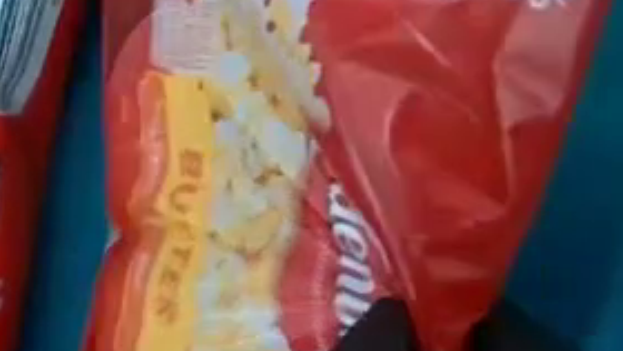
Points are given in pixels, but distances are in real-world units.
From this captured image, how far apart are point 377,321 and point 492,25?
0.040m

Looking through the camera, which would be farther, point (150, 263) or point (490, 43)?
point (150, 263)

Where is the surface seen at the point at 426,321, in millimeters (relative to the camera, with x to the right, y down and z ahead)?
(15, 19, 92)

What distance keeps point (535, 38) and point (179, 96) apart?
0.059 meters

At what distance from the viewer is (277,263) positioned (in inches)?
4.35

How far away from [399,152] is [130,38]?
0.061 metres

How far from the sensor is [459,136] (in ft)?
0.298

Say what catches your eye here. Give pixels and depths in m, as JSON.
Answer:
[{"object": "red popcorn bag", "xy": [299, 94], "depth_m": 0.105}]

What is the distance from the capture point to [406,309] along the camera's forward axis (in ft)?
0.317

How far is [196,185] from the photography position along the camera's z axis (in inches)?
4.68

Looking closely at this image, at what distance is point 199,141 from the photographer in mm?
119

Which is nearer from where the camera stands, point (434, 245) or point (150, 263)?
point (434, 245)

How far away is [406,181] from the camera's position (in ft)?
0.300

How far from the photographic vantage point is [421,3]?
9.3 centimetres

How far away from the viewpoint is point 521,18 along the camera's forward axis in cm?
8.9

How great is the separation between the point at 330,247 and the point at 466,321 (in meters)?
0.024

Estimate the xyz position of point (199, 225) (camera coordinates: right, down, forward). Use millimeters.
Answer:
(-18, 8, 118)
